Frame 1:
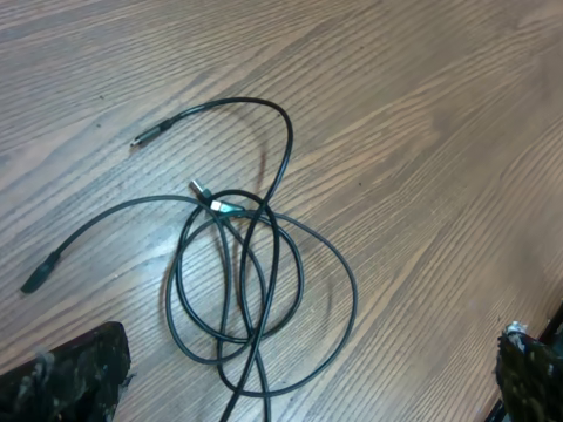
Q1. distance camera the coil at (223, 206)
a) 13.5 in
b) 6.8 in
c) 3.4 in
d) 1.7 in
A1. a

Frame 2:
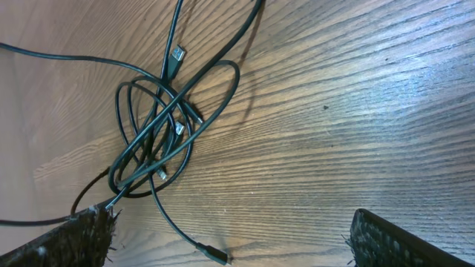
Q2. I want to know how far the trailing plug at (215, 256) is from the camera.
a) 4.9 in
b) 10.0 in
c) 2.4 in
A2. b

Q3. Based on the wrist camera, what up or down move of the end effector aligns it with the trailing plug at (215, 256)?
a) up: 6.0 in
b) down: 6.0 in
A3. b

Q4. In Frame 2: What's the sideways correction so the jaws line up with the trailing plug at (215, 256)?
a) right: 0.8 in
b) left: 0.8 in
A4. b

